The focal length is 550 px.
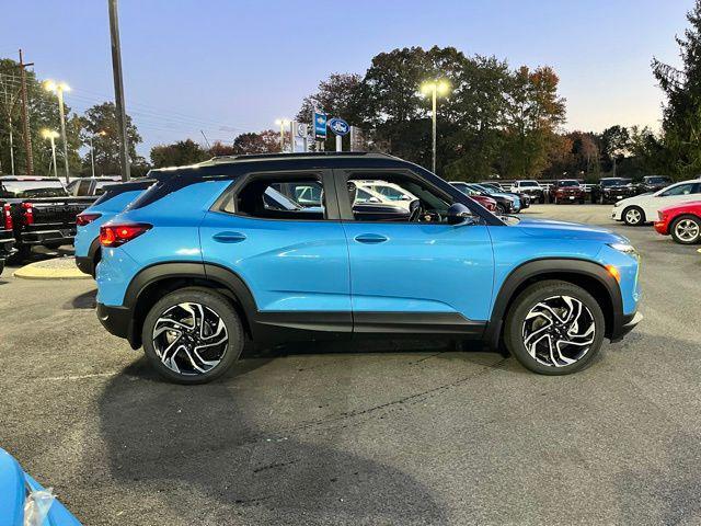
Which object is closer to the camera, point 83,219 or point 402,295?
point 402,295

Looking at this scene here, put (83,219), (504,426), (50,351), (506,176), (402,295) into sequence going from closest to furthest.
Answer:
(504,426) < (402,295) < (50,351) < (83,219) < (506,176)

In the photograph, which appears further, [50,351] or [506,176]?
[506,176]

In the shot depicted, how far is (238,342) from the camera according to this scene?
4398mm

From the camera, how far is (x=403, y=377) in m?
4.56

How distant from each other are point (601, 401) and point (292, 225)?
265 centimetres

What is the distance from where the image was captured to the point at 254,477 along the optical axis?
10.1 ft

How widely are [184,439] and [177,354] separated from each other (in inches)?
41.6

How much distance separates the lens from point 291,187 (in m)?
6.05

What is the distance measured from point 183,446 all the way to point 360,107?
6491 cm

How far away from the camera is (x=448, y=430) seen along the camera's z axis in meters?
3.61

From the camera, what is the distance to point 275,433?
142 inches

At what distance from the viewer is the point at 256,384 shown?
4.47 metres

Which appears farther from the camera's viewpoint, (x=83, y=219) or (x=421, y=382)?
(x=83, y=219)

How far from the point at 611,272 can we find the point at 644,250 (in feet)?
30.8

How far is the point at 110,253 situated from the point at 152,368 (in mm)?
1140

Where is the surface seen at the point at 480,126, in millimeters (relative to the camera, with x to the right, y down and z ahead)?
(13415, -14095, 56938)

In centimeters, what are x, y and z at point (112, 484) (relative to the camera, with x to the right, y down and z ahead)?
(-130, 121, 301)

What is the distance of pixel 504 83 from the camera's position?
5550cm

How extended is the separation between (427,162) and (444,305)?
58948mm

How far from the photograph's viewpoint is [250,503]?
282 cm

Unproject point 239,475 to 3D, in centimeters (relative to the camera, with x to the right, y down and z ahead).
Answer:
(-62, 119, 309)

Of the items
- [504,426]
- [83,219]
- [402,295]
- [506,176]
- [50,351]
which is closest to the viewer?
[504,426]
